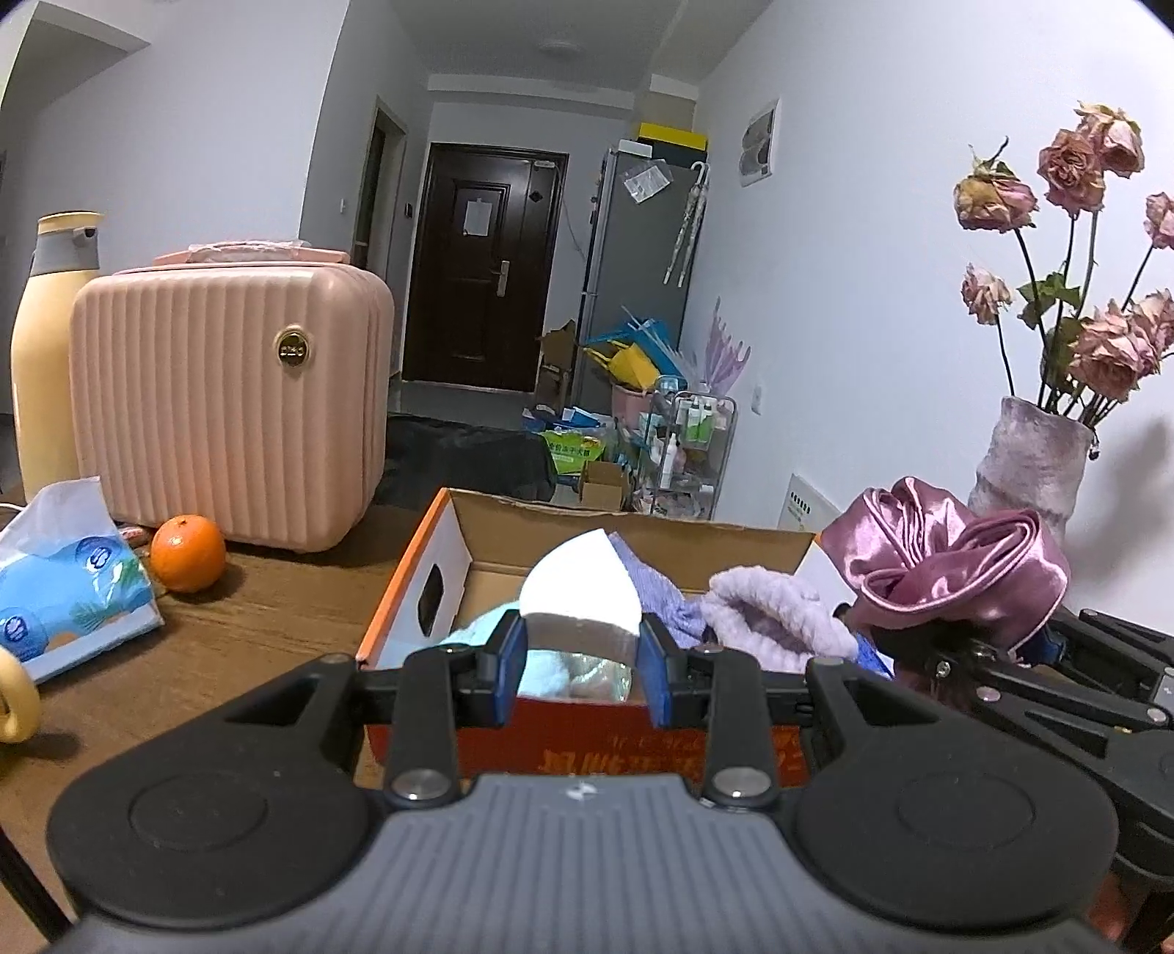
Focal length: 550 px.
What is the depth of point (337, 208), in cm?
253.7
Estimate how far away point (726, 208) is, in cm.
227.9
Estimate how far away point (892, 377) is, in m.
1.080
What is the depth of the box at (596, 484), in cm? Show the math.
Physical size ~ 19.5 cm
Edges: (579, 483), (627, 488)
Apparent size = sqrt((627 - 579)**2 + (488 - 483)**2) = 48 px
Depth = focal length * physical size / apparent size = 550 * 19.5 / 48 = 223.4 cm
